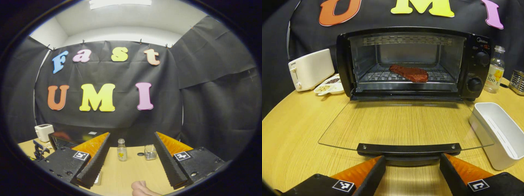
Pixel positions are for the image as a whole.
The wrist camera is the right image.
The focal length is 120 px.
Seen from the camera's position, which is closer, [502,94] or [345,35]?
[345,35]

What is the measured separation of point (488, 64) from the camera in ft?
0.615

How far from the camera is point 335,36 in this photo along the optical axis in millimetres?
511

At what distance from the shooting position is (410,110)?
265 mm

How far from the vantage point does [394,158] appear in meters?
0.137

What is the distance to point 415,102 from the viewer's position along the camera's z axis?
0.292m

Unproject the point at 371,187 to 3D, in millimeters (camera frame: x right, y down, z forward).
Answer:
(-25, 92, 79)

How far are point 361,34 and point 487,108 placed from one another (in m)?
0.310

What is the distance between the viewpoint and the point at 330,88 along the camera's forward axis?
1.228 feet

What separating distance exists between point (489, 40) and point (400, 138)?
290mm

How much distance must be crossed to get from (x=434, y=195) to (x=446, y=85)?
0.246 metres

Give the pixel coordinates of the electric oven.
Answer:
[407,63]

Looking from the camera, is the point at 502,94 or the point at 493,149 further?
the point at 502,94

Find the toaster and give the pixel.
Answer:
(310, 68)

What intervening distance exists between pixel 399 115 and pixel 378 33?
0.647 feet

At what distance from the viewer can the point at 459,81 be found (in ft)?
0.768

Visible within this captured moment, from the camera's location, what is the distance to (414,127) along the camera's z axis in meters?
0.216

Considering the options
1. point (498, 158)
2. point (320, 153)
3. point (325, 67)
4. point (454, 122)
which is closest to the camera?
point (498, 158)

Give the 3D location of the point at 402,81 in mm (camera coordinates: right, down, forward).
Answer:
(20, -42, 267)
